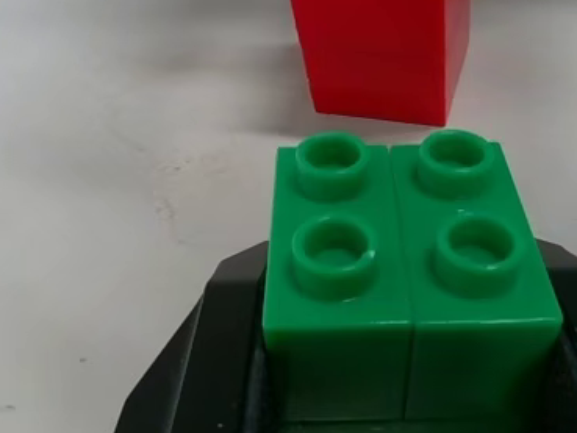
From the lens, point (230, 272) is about 3.2 in away.
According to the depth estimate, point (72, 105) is 6.3 in from the camera.
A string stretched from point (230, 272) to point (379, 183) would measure 0.9 in.
